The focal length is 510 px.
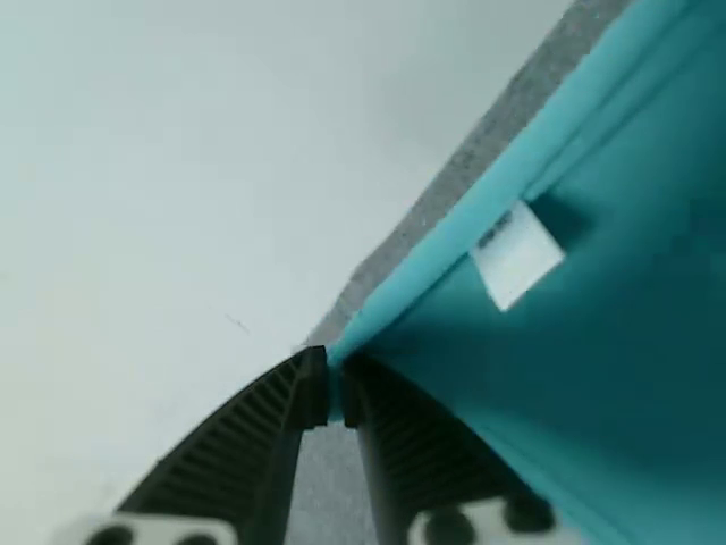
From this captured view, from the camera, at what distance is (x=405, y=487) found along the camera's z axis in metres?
0.085

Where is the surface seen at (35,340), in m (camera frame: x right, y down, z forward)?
(-0.180, 0.037, 0.284)

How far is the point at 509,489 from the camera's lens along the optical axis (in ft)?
0.274

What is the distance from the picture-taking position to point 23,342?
28.3cm

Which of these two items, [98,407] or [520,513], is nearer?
[520,513]

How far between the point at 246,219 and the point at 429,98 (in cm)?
11.5

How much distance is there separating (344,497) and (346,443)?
2.8cm

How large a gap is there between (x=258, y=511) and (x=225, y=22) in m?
0.205

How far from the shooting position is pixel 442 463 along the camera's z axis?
9.1 centimetres

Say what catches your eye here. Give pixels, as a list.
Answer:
- small white tag (516, 256)

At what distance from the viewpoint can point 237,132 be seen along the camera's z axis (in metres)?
0.245

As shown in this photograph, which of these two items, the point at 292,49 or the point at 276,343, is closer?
the point at 292,49

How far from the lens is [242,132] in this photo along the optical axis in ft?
0.806

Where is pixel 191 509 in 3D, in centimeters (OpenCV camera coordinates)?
(-2.6, 3.6, 7.9)

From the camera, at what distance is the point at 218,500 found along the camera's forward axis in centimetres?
8.1

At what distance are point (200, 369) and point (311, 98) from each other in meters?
0.188

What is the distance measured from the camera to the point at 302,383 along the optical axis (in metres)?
0.116

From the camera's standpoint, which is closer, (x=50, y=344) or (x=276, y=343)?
(x=50, y=344)
